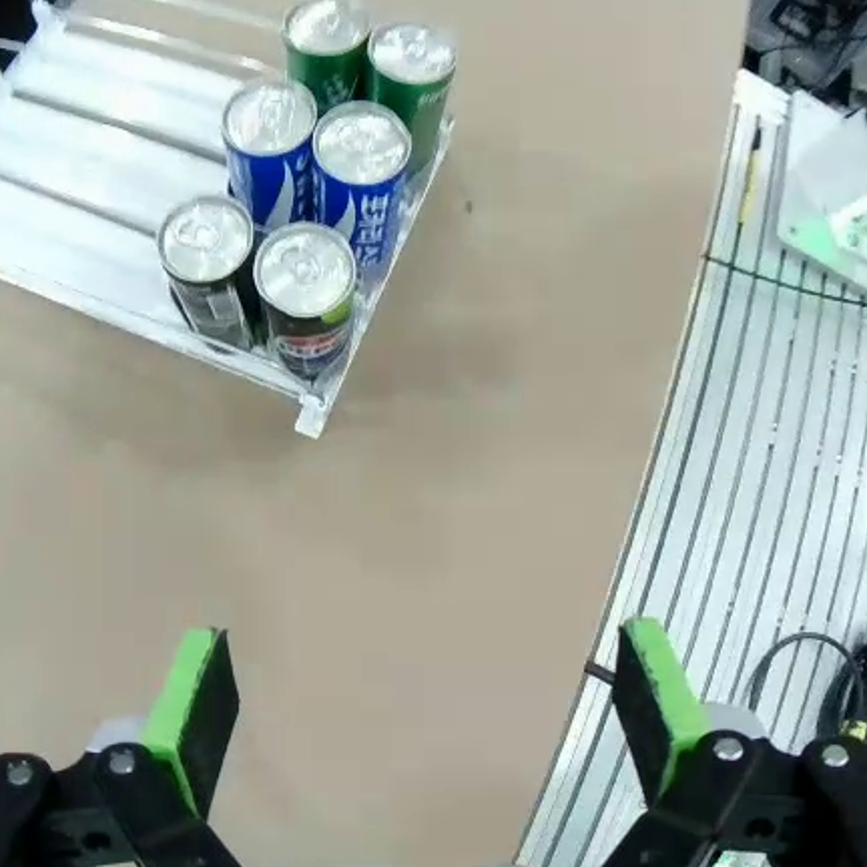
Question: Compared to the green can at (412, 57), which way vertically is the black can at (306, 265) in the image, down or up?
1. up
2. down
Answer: 2

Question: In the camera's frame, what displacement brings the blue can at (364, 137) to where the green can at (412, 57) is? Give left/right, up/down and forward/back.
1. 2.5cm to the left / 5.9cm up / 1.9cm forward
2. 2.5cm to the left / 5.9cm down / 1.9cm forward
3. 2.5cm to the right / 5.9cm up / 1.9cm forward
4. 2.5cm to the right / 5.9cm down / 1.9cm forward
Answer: 3

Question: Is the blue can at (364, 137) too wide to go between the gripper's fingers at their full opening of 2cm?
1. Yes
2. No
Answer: 1

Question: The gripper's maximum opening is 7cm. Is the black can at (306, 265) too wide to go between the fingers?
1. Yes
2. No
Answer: 2

